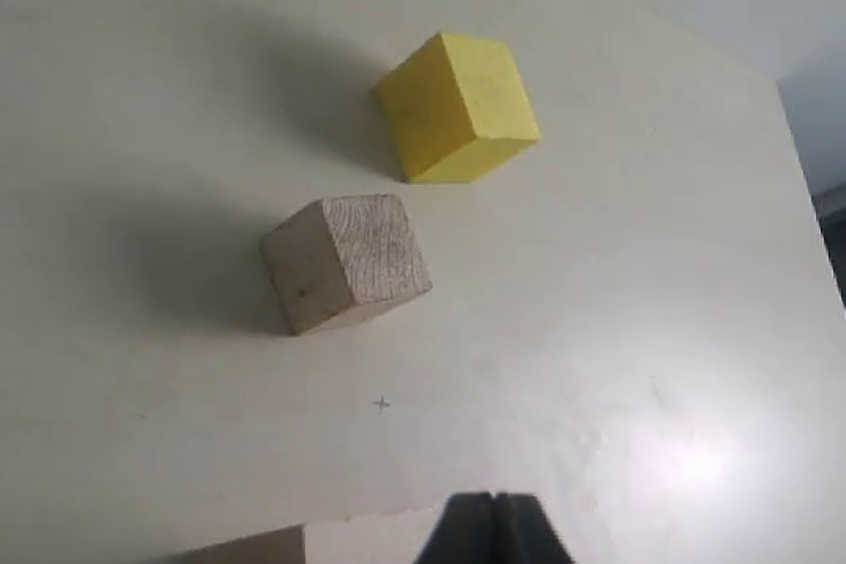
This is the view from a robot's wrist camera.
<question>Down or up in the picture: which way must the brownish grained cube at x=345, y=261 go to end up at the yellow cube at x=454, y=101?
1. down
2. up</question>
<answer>2. up</answer>
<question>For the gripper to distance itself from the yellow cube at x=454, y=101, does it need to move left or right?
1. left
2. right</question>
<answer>2. right</answer>
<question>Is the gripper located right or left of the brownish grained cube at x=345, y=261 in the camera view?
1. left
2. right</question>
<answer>2. right</answer>
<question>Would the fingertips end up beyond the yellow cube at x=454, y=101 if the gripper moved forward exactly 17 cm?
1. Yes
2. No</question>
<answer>2. No</answer>
